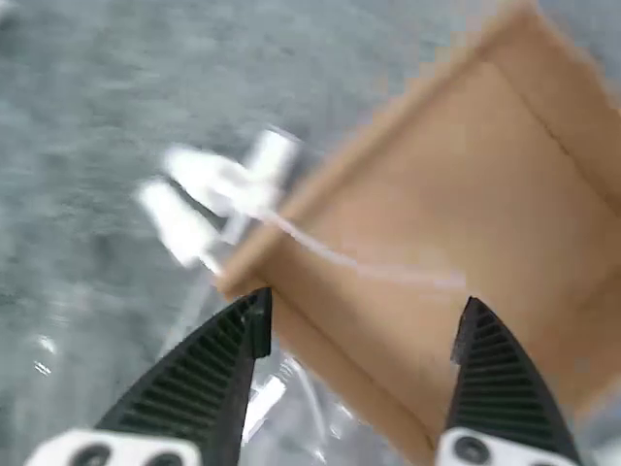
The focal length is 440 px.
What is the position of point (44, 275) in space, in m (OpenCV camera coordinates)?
(-0.140, 0.021, 0.224)

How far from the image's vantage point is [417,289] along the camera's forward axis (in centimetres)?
24.5

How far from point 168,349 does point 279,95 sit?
0.143 metres

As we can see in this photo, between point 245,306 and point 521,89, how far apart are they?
0.623 ft

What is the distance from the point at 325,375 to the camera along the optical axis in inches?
8.45

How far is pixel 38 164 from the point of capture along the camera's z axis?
0.214 metres

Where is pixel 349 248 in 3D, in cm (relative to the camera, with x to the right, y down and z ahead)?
(1.7, 0.8, 24.3)

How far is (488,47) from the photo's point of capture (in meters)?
0.223

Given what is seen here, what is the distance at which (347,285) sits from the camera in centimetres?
24.5

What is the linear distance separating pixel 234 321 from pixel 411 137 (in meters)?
0.158

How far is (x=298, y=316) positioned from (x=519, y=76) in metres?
0.171

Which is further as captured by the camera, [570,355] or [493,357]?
[570,355]

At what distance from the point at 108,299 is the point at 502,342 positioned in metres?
0.195

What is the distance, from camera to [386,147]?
235mm

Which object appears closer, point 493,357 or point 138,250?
point 493,357

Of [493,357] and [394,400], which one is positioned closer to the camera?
[493,357]

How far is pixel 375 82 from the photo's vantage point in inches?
8.55

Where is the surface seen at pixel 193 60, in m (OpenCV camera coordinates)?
(-0.061, -0.084, 0.212)

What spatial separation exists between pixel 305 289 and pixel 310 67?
0.116m

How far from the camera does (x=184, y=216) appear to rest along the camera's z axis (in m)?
0.221

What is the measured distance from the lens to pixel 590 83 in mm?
204
